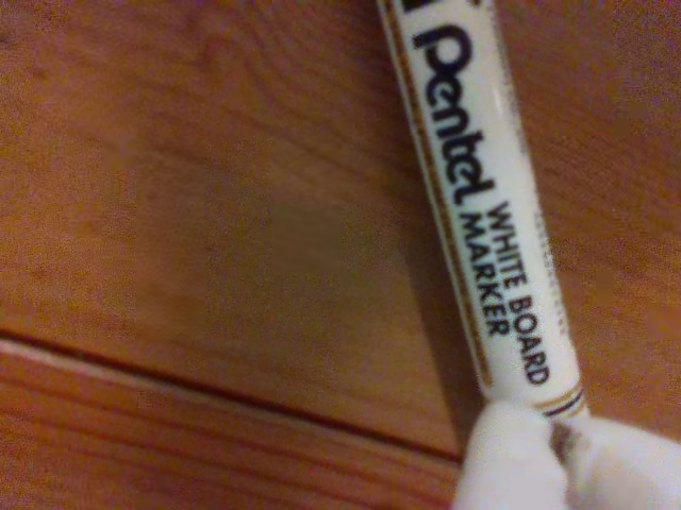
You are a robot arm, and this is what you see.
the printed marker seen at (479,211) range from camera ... 6.3 cm
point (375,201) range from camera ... 7.5 cm
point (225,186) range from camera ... 6.9 cm
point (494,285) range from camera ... 6.8 cm
